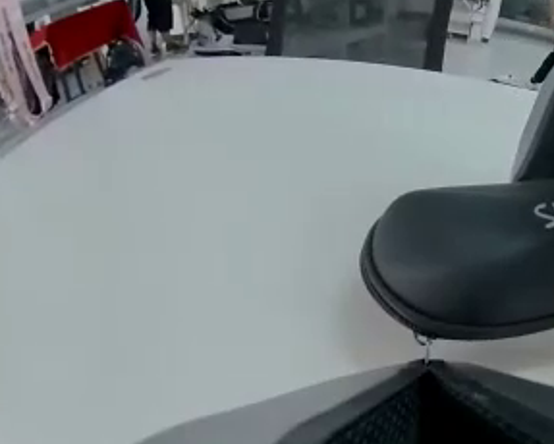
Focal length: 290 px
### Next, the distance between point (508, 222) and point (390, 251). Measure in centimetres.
4.7

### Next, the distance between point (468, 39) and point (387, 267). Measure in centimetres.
500.0

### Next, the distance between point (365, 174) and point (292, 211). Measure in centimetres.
6.2

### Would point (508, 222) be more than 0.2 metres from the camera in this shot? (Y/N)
N

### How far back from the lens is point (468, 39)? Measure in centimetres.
330.0

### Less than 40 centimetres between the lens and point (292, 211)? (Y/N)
Y

